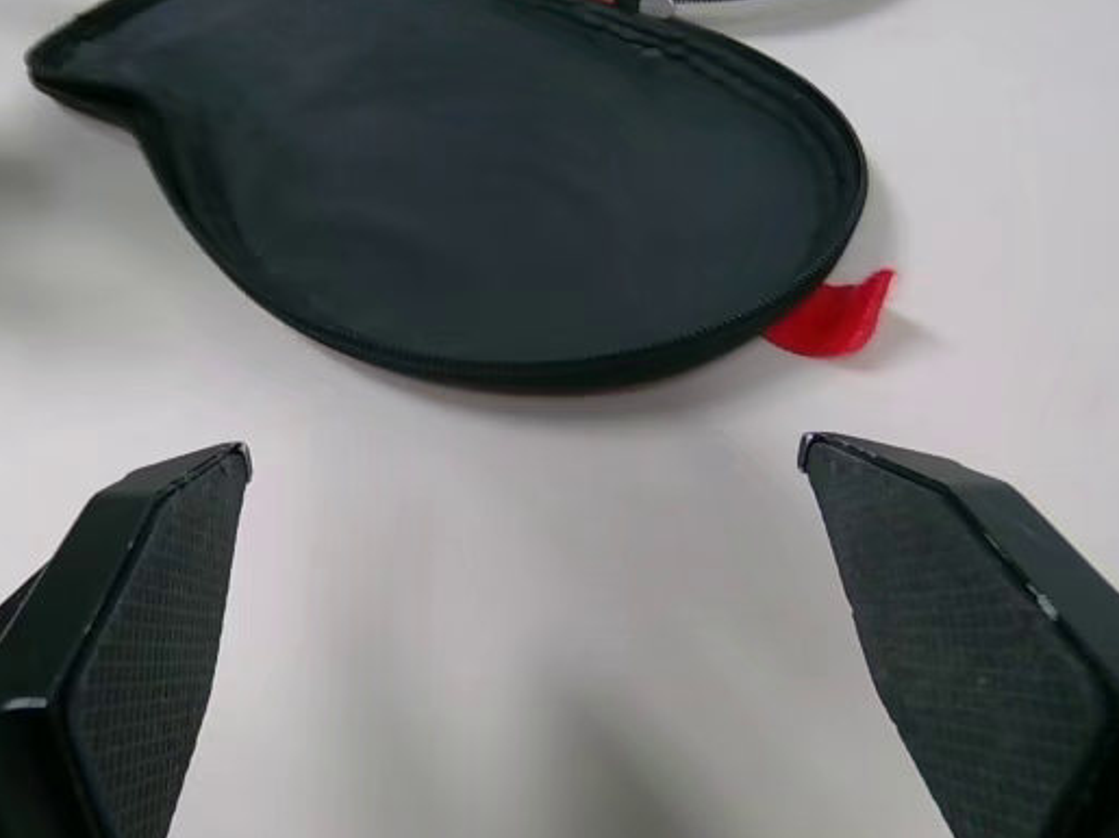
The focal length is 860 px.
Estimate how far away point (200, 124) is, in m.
0.262
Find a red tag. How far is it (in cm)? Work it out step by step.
Location: (831, 315)
Endpoints: (798, 352), (896, 273)
Span in the image = √((896 - 798)² + (352 - 273)²) = 126 px
Actual span ≈ 2.8 cm
Distance = focal length × actual span / span in the image = 860 × 2.8 / 126 = 19.1 cm
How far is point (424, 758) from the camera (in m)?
0.150
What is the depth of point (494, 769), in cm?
15.0
